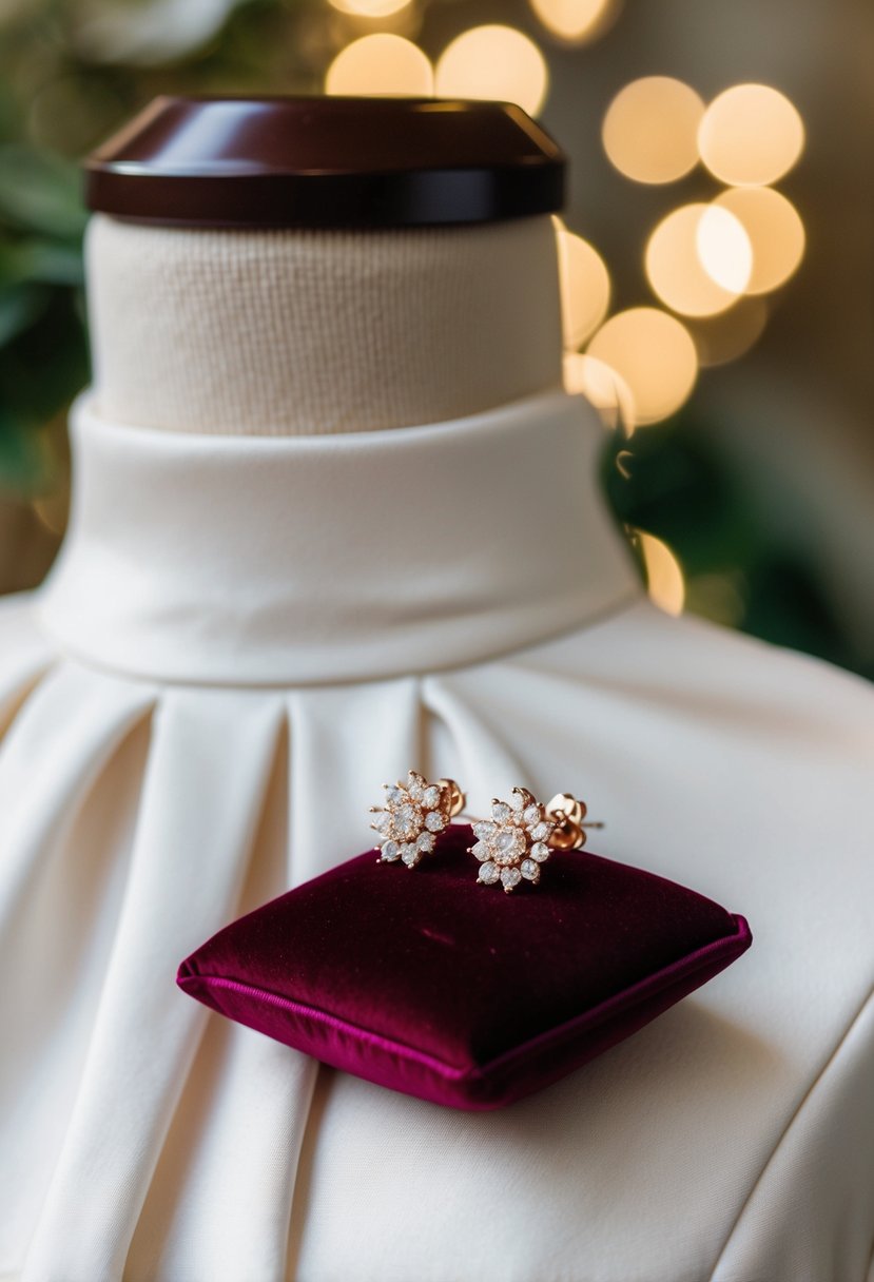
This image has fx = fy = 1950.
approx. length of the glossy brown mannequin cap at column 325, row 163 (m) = 0.099
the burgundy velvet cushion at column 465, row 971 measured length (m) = 0.100
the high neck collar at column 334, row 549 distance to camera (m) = 0.421
